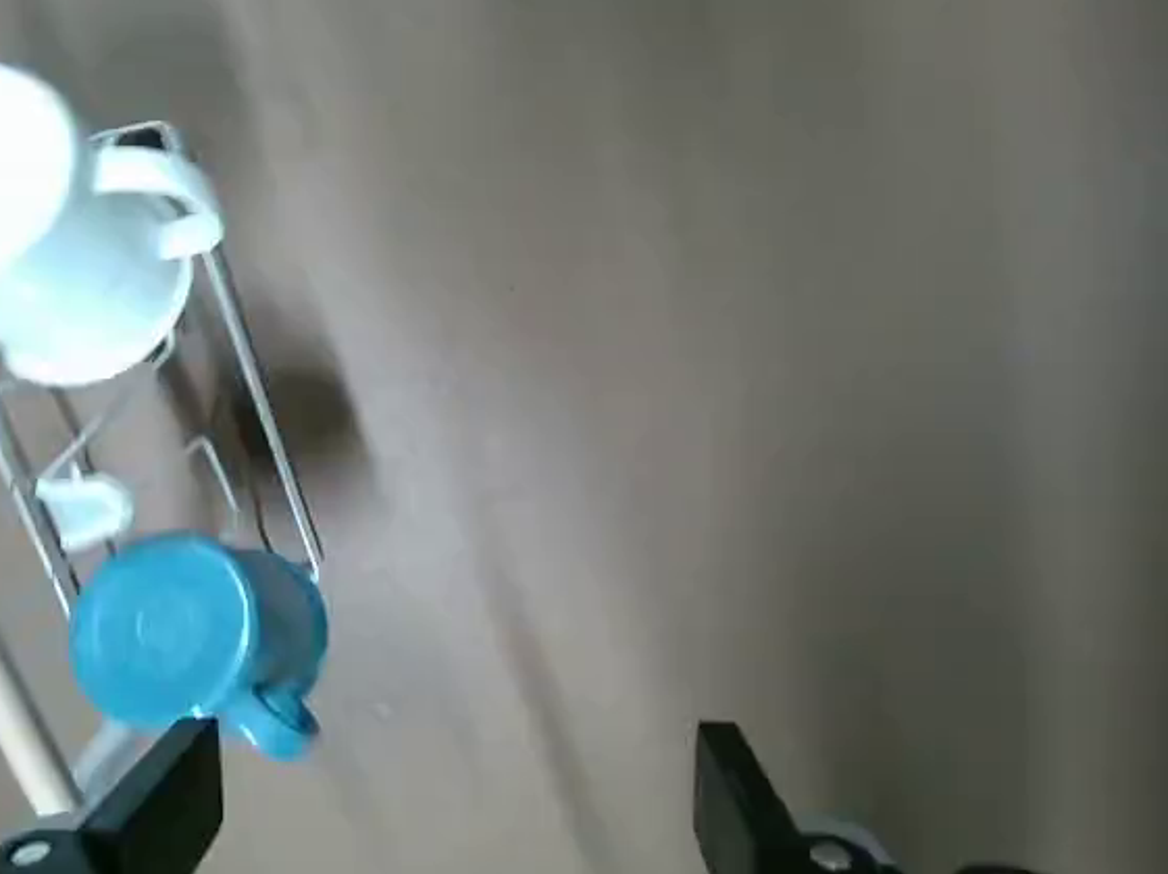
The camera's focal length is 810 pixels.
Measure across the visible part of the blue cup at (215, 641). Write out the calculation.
Physical size ≈ 9.3 cm
Opposite edges: (74, 609), (322, 665)
Size in the image = sqrt((322 - 74)^2 + (665 - 609)^2) = 254 px
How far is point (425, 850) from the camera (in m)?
0.50
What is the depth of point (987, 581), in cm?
46.1
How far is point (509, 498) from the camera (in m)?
0.42
